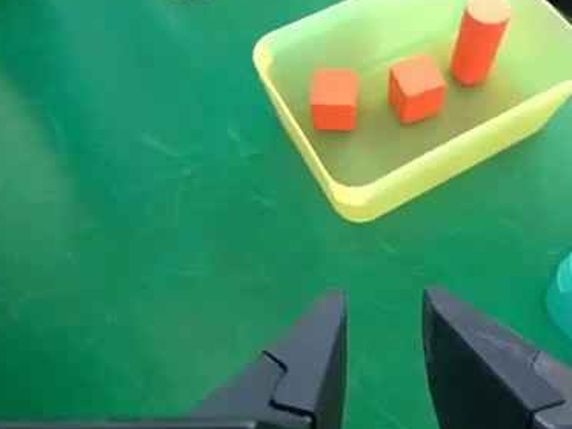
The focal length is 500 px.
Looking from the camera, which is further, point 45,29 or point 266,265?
point 45,29

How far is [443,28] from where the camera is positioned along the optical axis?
39.0 centimetres

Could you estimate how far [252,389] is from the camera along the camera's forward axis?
63 mm

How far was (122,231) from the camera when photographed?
0.368 meters

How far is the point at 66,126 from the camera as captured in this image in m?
0.411

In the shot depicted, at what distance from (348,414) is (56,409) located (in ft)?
0.594

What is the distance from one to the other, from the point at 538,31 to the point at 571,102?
2.76 inches

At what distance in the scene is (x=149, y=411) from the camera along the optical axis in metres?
0.316

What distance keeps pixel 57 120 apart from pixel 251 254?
19.6 cm

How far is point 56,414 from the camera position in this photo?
1.057 feet

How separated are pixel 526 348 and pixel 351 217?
0.857ft

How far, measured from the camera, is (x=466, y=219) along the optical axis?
13.25 inches

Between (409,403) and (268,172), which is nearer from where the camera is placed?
(409,403)

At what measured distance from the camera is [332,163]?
36.6 cm

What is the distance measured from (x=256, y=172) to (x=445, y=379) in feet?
0.978

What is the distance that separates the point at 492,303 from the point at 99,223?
0.916 feet

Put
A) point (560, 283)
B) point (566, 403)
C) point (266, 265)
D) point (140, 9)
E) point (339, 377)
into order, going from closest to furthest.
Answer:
point (566, 403) < point (339, 377) < point (560, 283) < point (266, 265) < point (140, 9)

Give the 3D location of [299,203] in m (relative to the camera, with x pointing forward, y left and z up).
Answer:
(0.359, -0.011, 0.008)

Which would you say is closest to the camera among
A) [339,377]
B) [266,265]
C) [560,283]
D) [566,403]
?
[566,403]

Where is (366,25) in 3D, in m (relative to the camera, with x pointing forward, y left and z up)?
(0.357, -0.059, 0.137)

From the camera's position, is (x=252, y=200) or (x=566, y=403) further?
(x=252, y=200)

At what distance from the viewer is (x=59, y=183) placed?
392mm

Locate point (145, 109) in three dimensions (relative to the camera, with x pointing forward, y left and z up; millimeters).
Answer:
(410, 108, 82)
